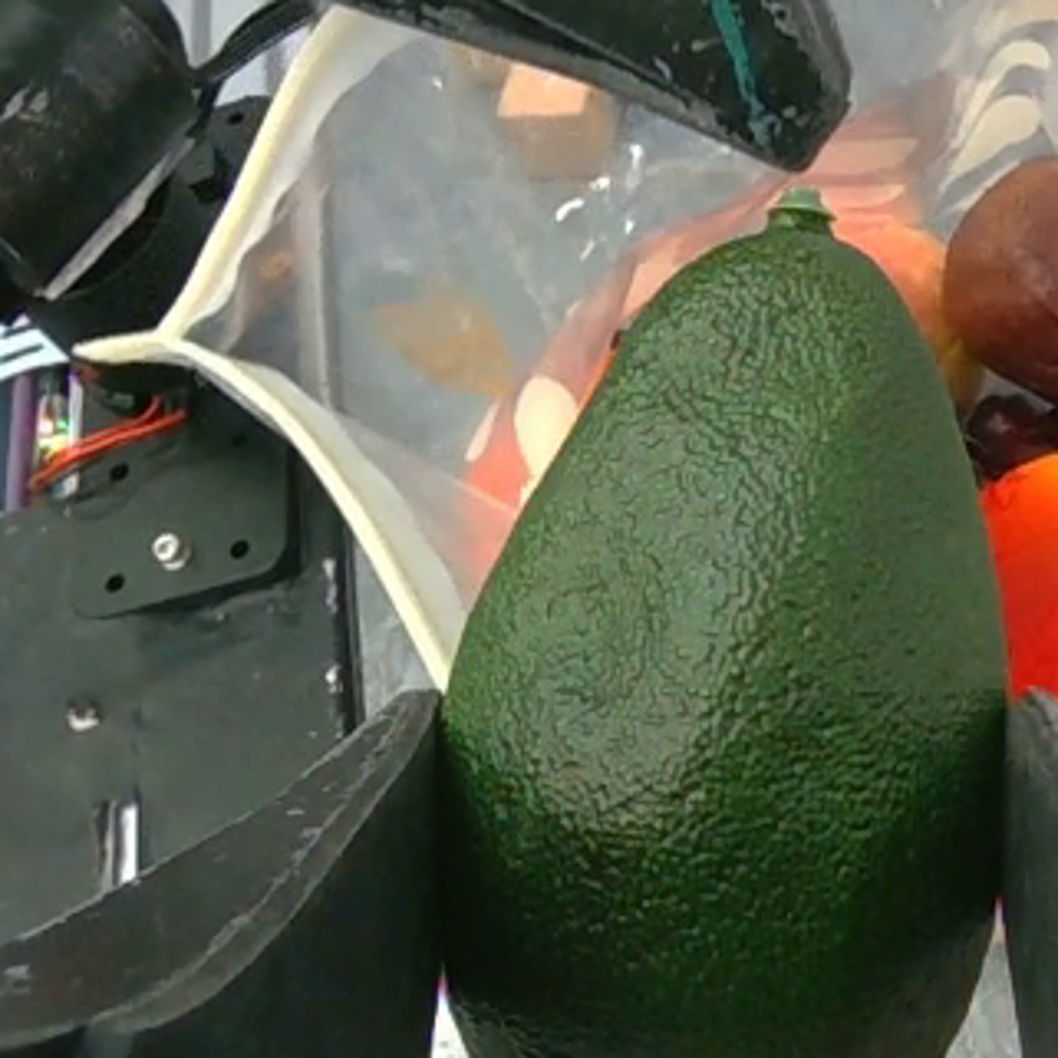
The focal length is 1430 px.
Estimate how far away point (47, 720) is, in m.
0.41
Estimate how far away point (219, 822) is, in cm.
38.7
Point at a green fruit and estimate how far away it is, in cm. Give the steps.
Pixel: (726, 670)
Edges: (443, 721), (1003, 721)
Span in pixels = 1003 - 443 = 560 px
True span ≈ 5.2 cm
Depth = focal length × true span / span in pixels = 1430 × 5.2 / 560 = 13.3 cm
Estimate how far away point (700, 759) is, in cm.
12.1
